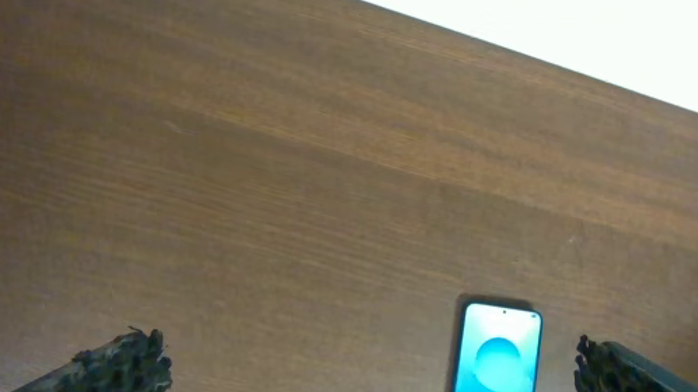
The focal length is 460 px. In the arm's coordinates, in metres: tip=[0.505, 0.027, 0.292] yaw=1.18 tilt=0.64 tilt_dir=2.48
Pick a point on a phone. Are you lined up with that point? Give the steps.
Phone: at (501, 328)
Where the gripper would land if lowered straight down: (311, 294)
Gap right in the image ~ 0.169 m
Gap up in the image ~ -0.030 m
Image right, in the arm's axes = (cos(yaw), sin(yaw)) = (cos(1.18), sin(1.18)) = (0.381, 0.925)
Image up, in the arm's axes = (-sin(yaw), cos(yaw)) = (-0.925, 0.381)
Move = gap right * image right + gap up * image up = 0.169 * (0.381, 0.925) + (-0.030) * (-0.925, 0.381) = (0.092, 0.145) m
Target = tip + move = (0.505, 0.027) + (0.092, 0.145) = (0.597, 0.172) m
Distance to move = sqrt(0.092**2 + 0.145**2) = 0.172 m
Lined up (within 0.02 m)? 0.172 >= 0.02, so no
